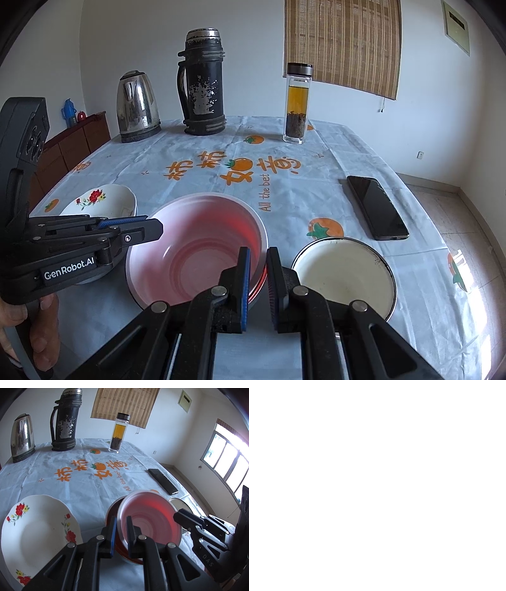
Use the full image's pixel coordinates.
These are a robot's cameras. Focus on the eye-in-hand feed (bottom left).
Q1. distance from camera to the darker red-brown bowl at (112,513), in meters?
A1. 0.143 m

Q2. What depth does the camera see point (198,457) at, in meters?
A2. 2.125 m

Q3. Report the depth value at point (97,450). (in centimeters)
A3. 43.4 cm

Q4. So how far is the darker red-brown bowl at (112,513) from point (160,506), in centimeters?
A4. 9.0 cm

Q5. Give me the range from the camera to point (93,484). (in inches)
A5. 10.2 in

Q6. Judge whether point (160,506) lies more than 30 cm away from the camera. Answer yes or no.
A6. no

